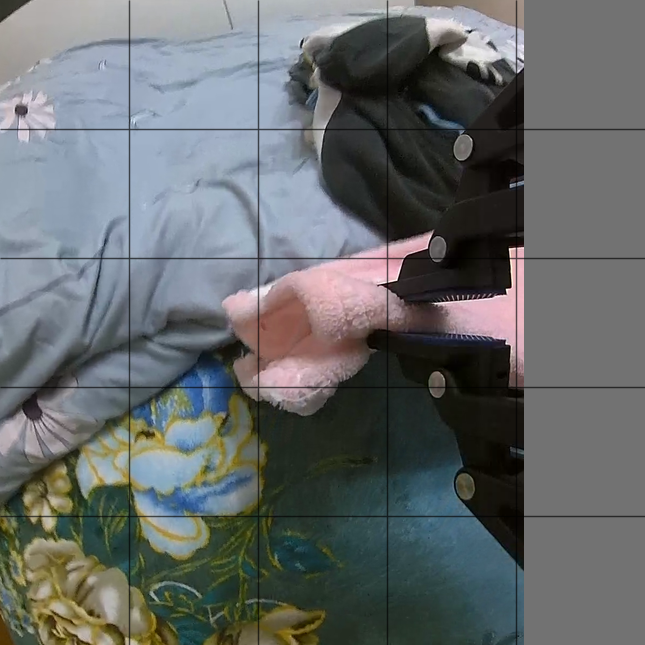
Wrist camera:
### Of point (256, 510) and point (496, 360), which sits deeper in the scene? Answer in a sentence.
Point (256, 510) is more distant.

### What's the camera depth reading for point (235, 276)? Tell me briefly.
Around 20.5 cm.

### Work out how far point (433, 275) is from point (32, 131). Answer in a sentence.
I'd say 51.9 cm.

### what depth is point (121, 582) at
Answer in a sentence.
Its depth is about 19.6 cm.

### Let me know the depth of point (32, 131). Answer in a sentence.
That's 32.6 cm.

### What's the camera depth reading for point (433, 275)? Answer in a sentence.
It's about 7.6 cm away.

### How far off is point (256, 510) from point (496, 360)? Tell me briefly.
Straight line: 21.2 cm.

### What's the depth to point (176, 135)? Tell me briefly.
Somewhere near 42.0 cm.

